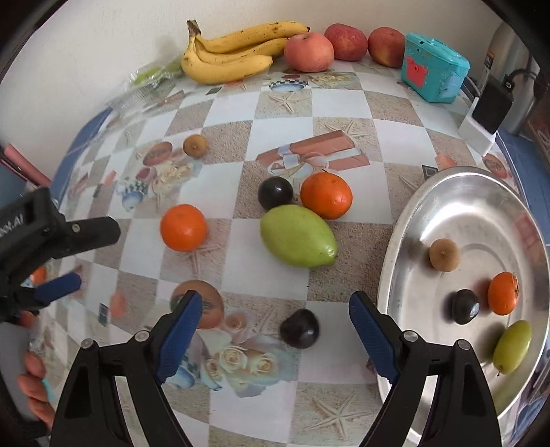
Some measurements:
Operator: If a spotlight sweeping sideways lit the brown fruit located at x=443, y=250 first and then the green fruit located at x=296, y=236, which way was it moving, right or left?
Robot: Left
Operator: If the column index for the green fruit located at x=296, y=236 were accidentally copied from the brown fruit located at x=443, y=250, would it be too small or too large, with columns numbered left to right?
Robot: Too large
